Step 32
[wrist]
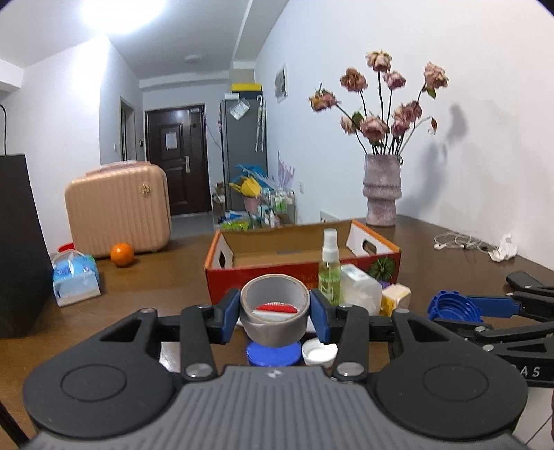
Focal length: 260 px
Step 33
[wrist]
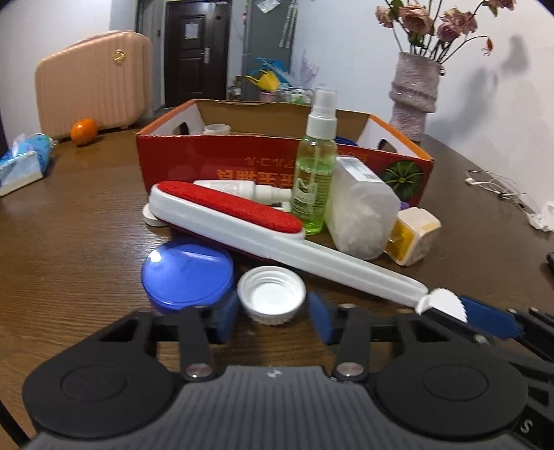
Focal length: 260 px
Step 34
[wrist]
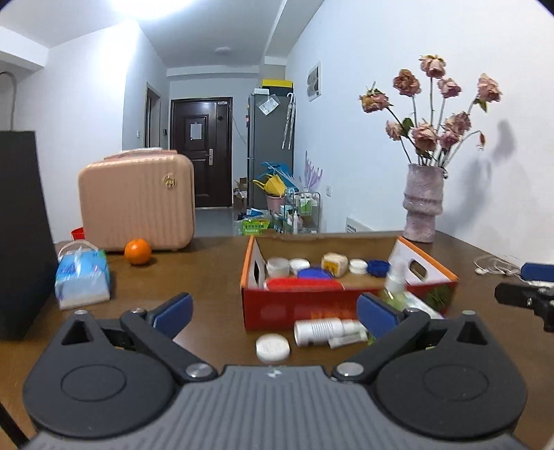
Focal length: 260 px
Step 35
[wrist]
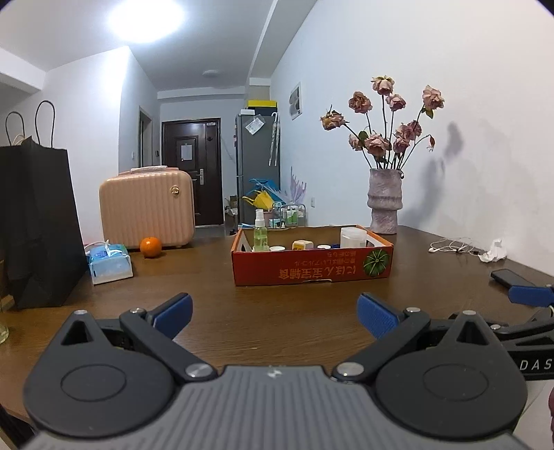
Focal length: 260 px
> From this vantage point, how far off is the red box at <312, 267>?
The red box at <312, 267> has a depth from the camera of 0.483 meters.
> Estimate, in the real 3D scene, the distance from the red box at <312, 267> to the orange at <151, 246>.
From the red box at <312, 267> to the orange at <151, 246> it is 0.443 meters.
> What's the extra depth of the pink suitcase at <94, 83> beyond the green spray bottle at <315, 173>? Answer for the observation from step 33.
Relative to the green spray bottle at <315, 173>, the pink suitcase at <94, 83> is further back by 0.195 meters.
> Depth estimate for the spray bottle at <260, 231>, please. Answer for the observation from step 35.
The estimated depth of the spray bottle at <260, 231> from the camera is 0.600 meters.
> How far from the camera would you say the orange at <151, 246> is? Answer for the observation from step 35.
The depth of the orange at <151, 246> is 0.650 meters.
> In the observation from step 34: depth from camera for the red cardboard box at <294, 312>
The camera is separated from the red cardboard box at <294, 312> by 0.319 meters.
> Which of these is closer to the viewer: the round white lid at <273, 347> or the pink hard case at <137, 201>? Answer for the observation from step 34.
Of the round white lid at <273, 347> and the pink hard case at <137, 201>, the lower depth value goes to the round white lid.
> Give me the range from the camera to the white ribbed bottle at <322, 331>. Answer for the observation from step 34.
By my estimate, the white ribbed bottle at <322, 331> is 0.298 meters from the camera.
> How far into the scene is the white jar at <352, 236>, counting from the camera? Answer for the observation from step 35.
The distance between the lens and the white jar at <352, 236> is 0.561 meters.
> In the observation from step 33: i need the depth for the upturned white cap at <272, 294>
The distance from the camera to the upturned white cap at <272, 294> comes out to 0.155 meters.
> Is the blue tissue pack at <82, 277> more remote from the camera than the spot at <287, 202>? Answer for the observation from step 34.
No.
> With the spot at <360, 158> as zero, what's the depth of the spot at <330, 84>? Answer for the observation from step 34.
The difference in camera distance, the spot at <330, 84> minus the spot at <360, 158>, is 0.317 meters.
